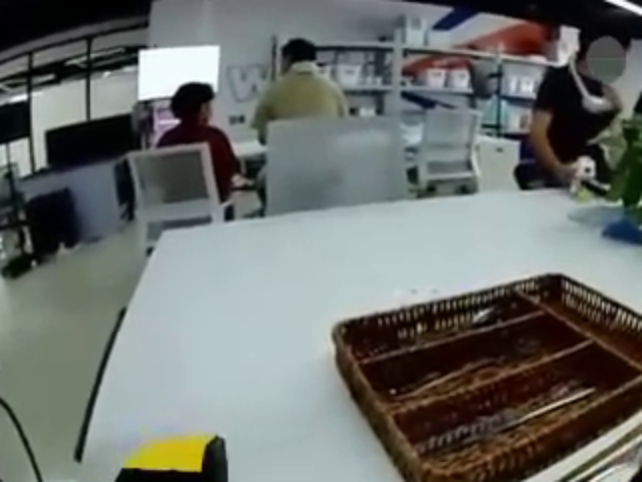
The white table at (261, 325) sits 0.612 metres from the camera.
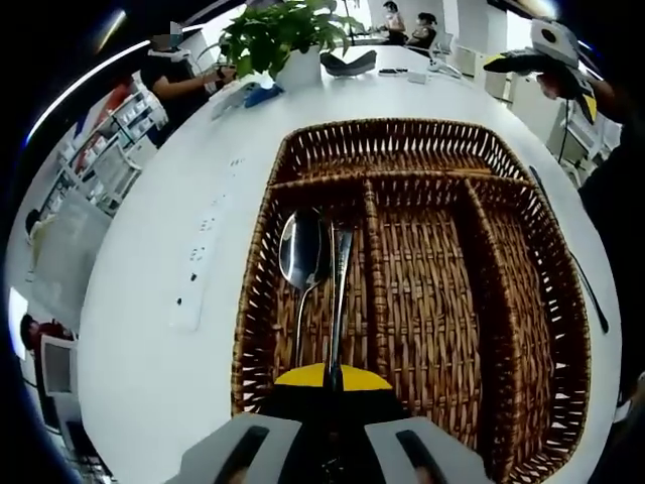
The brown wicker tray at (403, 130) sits 0.197 metres from the camera.
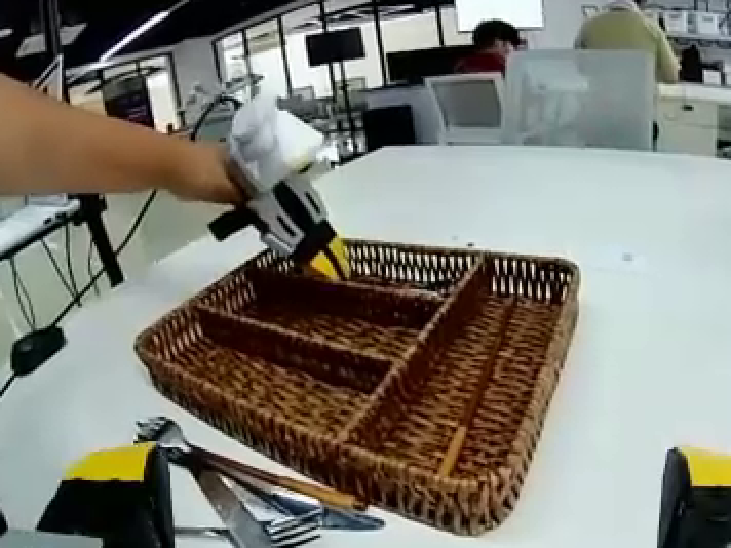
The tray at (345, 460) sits 0.238 metres from the camera.
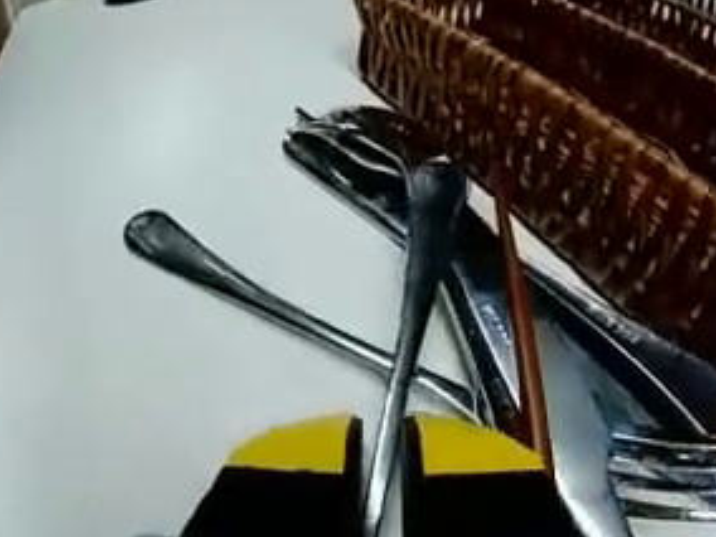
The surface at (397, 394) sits 0.136 metres from the camera.
